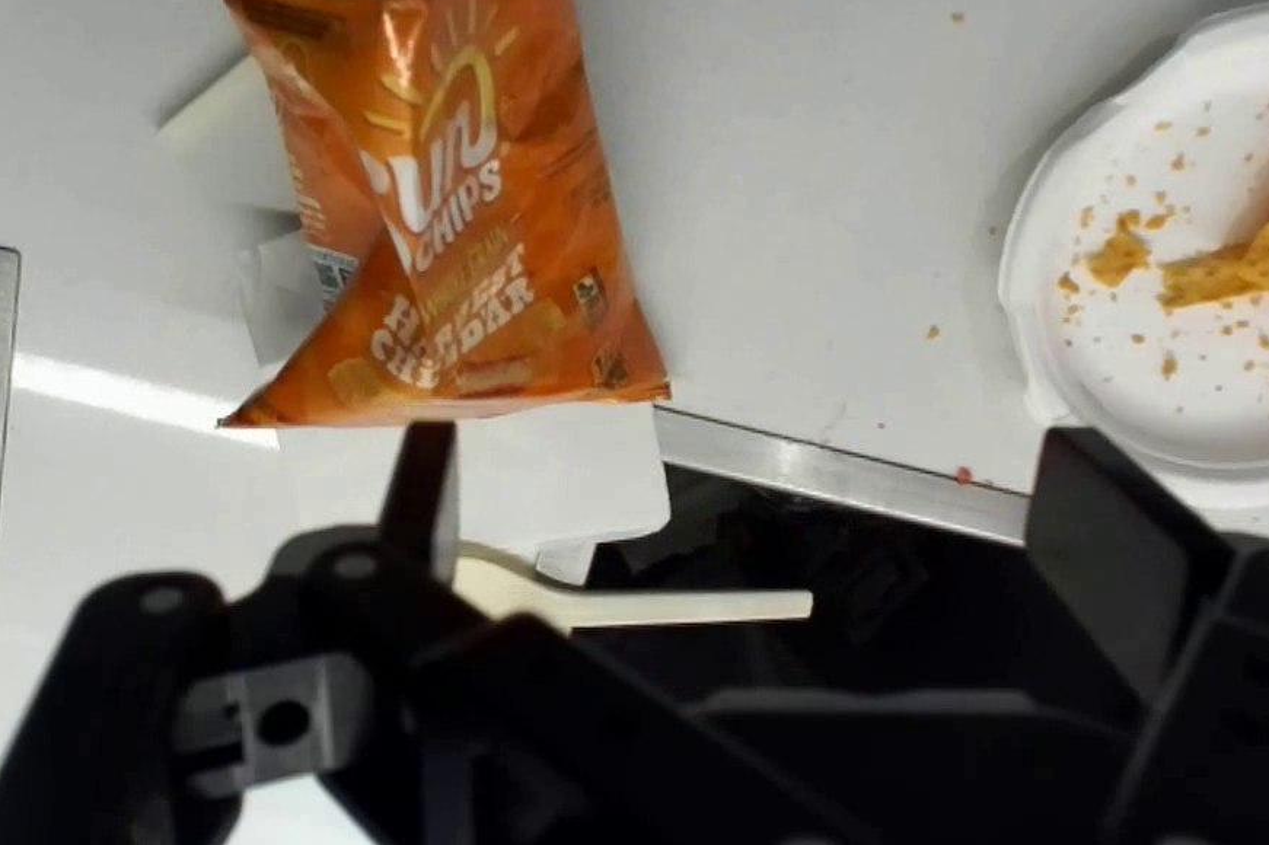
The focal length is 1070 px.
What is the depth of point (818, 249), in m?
0.33
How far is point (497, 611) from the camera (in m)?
0.36
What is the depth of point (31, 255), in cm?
34.2
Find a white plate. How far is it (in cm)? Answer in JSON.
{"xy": [1249, 440], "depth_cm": 33.6}
